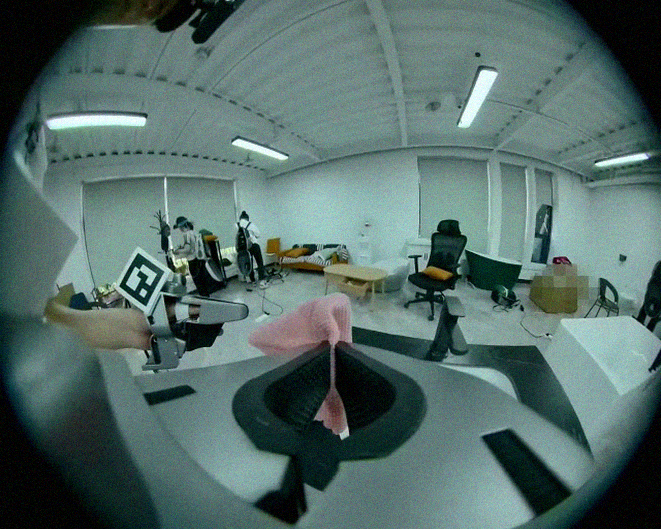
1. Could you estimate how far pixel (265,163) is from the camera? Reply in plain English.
It's about 3.47 meters away.
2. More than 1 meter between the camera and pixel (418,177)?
Yes.
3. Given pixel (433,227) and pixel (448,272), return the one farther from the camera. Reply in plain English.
Probably pixel (433,227).
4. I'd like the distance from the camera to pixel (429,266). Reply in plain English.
The depth is 2.03 meters.
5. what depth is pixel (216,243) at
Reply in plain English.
Its depth is about 2.75 meters.
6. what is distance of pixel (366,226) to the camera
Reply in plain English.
It's about 3.12 meters away.
